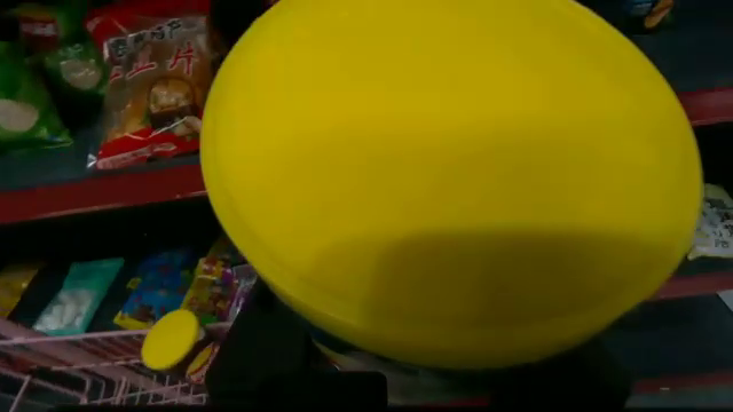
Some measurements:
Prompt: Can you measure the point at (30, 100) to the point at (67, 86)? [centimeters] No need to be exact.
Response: 8 cm

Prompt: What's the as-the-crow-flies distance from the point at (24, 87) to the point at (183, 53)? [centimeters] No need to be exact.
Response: 24 cm

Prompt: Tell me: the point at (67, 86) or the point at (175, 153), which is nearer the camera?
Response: the point at (175, 153)

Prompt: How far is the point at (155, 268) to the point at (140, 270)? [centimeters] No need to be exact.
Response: 4 cm

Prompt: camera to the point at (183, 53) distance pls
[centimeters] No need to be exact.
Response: 50 cm

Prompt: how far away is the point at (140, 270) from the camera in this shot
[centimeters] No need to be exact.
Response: 89 cm

